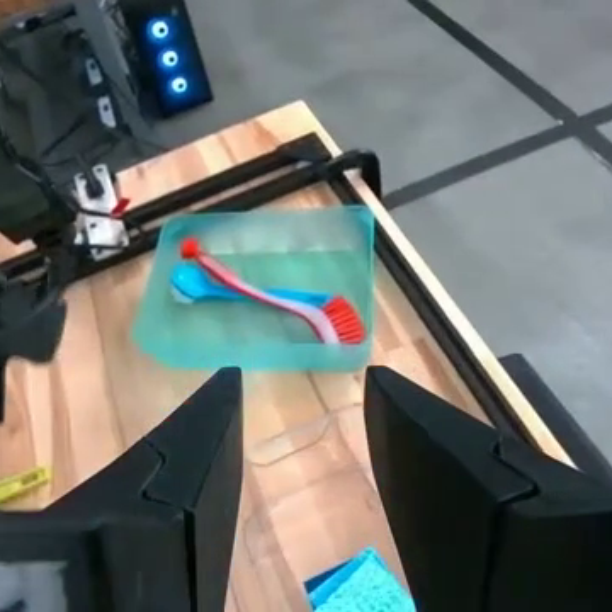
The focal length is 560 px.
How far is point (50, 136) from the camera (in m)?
2.065
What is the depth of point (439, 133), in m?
1.997
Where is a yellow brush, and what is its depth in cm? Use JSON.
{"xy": [17, 485], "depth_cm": 57.2}
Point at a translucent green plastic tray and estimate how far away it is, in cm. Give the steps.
Location: (301, 249)
Endpoints: (147, 288), (373, 288)
Size in pixels = 373 - 147 = 226 px
True size ≈ 25.3 cm
Depth = focal length · true size / size in pixels = 560 · 25.3 / 226 = 62.7 cm
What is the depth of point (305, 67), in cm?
239.9
